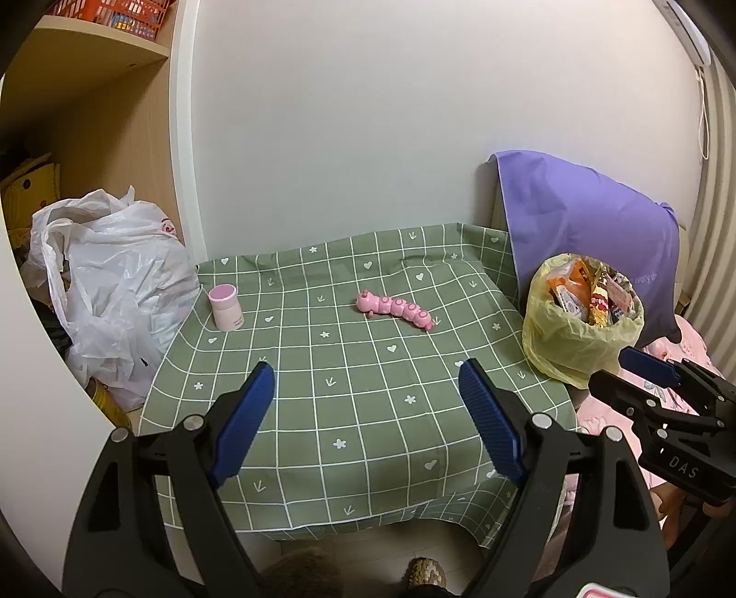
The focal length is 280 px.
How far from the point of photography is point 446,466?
0.287 metres

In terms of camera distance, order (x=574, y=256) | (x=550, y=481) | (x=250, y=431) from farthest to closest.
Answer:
(x=574, y=256) → (x=250, y=431) → (x=550, y=481)

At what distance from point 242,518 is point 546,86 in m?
0.945

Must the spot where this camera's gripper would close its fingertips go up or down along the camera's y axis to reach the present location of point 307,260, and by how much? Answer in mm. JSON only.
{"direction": "up", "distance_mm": 101}

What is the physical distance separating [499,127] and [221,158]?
0.557m

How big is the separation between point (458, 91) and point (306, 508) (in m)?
0.704

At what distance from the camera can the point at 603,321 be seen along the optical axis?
31.3cm

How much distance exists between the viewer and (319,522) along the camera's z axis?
9.89 inches

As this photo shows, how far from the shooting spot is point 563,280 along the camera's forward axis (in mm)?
368

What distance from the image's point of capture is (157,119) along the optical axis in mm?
303

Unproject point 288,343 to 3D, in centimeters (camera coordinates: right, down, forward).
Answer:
(-11.9, 7.7, 43.2)

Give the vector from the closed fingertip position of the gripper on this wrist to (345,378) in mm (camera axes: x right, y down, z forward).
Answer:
(-26, 81, 250)

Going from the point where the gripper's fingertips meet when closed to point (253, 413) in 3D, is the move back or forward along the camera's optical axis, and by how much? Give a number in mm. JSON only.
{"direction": "back", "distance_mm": 39}

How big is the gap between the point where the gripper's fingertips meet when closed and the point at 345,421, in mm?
226

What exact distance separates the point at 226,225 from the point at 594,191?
83.2 centimetres

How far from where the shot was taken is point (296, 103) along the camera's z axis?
400 millimetres

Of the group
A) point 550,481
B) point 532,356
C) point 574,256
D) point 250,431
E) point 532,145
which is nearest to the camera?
point 550,481

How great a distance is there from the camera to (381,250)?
1.769ft

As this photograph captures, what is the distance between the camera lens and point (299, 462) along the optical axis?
268 mm

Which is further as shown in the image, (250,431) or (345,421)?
(345,421)

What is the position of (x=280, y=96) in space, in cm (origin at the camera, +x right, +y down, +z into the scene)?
(-14.5, -34.2, 38.7)

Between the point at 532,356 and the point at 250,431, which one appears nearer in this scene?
the point at 250,431

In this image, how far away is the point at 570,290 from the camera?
14.68 inches

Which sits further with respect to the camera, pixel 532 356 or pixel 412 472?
pixel 532 356

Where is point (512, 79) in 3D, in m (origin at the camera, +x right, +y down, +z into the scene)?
(0.316, -0.459, 0.409)

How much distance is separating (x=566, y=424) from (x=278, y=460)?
0.407 metres

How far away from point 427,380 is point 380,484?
162 mm
